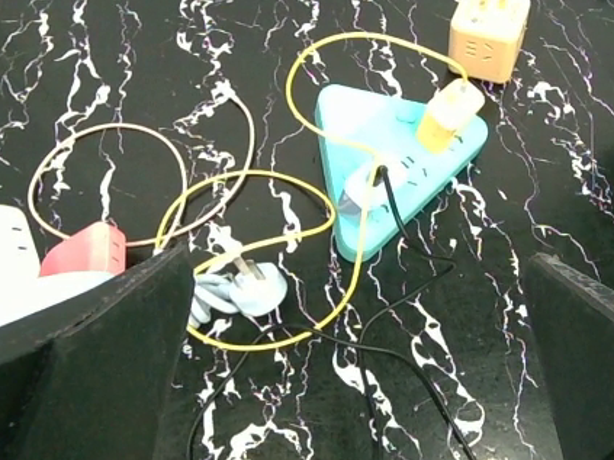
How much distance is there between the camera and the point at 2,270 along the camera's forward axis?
13.27 inches

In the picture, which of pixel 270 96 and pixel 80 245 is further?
pixel 270 96

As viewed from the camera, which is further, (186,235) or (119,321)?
(186,235)

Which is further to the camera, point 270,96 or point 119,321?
point 270,96

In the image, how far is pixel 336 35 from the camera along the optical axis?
523 millimetres

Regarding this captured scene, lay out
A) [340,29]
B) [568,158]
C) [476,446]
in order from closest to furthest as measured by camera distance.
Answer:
[476,446]
[568,158]
[340,29]

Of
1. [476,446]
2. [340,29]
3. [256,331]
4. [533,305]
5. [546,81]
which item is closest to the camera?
[533,305]

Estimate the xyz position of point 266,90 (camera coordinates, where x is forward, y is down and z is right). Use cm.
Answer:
(50.2, -12.4, -3.6)

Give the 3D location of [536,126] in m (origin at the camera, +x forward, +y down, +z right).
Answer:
(0.459, -0.087, 0.195)

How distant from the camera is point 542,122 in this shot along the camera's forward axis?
1.513 feet

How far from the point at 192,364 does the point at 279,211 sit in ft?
0.42

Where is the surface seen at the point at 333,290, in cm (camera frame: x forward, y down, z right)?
(41.7, 4.4, 2.0)

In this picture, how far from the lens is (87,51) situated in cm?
54.2

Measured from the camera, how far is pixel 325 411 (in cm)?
38.2

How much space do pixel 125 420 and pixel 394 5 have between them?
0.51m

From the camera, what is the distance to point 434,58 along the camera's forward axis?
0.50m

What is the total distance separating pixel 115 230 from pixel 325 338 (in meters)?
0.17

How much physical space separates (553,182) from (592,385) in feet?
1.21

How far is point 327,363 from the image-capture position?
395 mm

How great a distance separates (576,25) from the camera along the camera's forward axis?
50.4cm

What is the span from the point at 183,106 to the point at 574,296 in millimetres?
441

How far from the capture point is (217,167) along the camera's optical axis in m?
0.47

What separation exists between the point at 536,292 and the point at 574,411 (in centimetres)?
3.2
